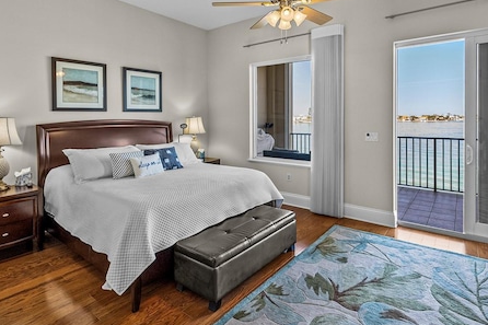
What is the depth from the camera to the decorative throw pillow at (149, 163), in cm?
332.0
